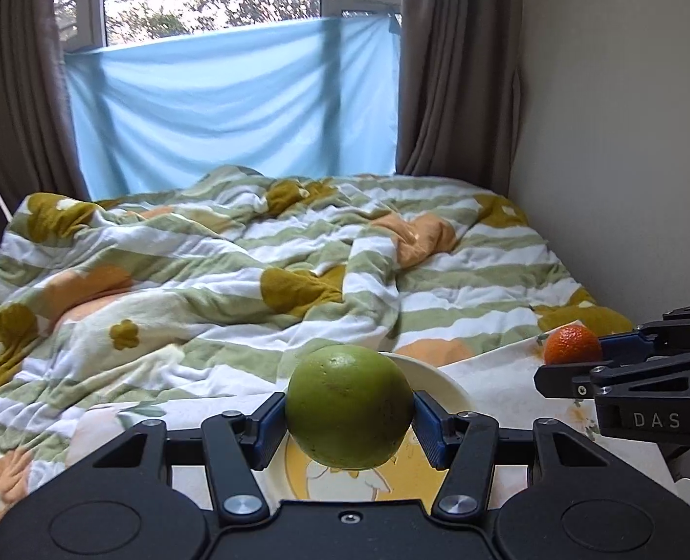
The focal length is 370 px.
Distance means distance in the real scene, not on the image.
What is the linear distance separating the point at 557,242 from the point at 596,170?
297mm

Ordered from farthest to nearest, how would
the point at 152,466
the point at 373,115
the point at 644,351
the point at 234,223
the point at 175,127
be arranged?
the point at 373,115 > the point at 175,127 > the point at 234,223 > the point at 644,351 > the point at 152,466

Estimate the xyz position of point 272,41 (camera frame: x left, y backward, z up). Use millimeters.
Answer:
(263, -1110, 881)

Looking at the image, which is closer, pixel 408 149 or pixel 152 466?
pixel 152 466

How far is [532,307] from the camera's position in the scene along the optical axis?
69.4cm

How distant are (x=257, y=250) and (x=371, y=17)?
3.243 feet

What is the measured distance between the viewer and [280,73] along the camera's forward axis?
119.4 centimetres

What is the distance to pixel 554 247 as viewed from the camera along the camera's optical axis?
107.4 cm

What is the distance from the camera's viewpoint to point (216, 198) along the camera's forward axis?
1.058 m

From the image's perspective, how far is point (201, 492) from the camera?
0.261 meters

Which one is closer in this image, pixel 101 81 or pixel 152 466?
pixel 152 466

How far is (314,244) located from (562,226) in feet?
2.567

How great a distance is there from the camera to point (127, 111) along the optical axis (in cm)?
113.2

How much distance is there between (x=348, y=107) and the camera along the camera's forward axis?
1.323 m

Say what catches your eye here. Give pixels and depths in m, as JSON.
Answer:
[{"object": "blue sheet", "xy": [233, 97], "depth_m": 1.212}, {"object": "plate", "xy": [444, 381], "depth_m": 0.328}]

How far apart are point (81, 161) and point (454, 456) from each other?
1.590 meters

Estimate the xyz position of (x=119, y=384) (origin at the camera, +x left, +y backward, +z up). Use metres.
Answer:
(0.419, -0.559, -0.181)

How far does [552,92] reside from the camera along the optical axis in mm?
930
